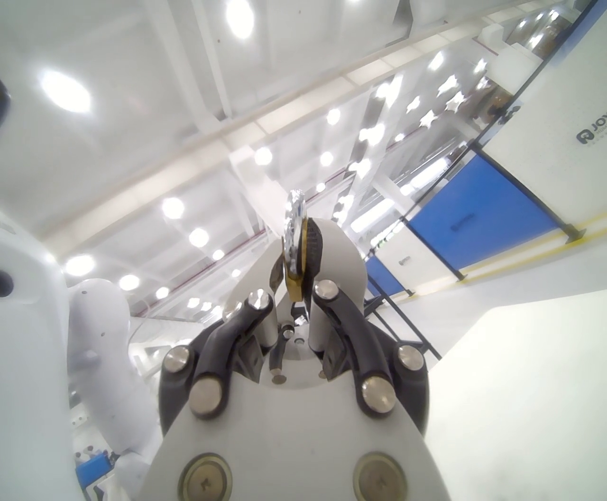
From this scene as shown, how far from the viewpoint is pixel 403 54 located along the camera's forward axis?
3.76 metres

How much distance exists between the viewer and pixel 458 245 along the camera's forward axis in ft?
8.55

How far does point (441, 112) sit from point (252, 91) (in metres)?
5.29

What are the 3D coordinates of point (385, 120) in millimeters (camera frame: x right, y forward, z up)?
(1877, 4812, 2525)

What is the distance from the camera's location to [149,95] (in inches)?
103.38

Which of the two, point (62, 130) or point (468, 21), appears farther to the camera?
point (468, 21)

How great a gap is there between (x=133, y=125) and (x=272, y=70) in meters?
2.03

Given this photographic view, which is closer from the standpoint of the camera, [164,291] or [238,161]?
[238,161]

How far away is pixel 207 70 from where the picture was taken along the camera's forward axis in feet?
9.18

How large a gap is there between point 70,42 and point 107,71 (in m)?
0.39

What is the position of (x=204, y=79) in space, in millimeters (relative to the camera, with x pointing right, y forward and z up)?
(-1203, 2858, 2035)

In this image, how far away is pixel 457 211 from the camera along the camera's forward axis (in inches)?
94.88

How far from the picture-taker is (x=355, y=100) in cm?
431.0

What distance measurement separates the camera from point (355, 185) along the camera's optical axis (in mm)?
6283

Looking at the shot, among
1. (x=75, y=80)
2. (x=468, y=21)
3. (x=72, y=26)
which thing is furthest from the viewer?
(x=468, y=21)

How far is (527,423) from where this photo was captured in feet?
0.88

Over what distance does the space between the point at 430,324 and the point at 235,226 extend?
4.25 metres
